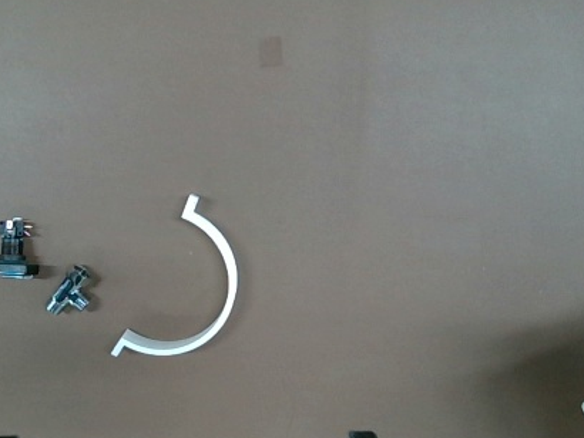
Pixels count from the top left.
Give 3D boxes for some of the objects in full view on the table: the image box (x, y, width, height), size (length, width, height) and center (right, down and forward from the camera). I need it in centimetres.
- white curved plastic part: [111, 193, 127, 164], [19.4, 9.5, 1.9], [-10.9, 8.1, 58.4] cm

